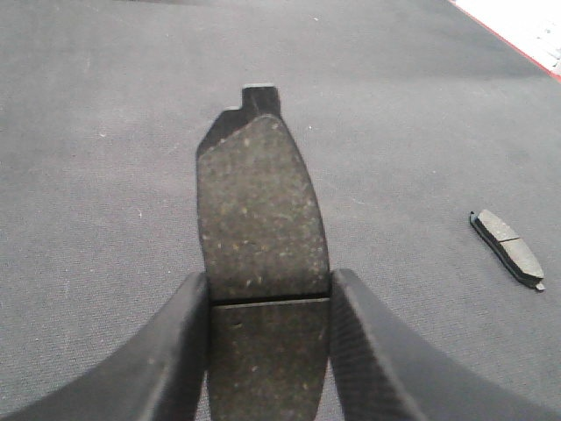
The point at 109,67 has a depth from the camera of 25.6 inches.
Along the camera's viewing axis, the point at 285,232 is 4.7 inches out.
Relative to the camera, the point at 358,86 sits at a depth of 29.1 inches.
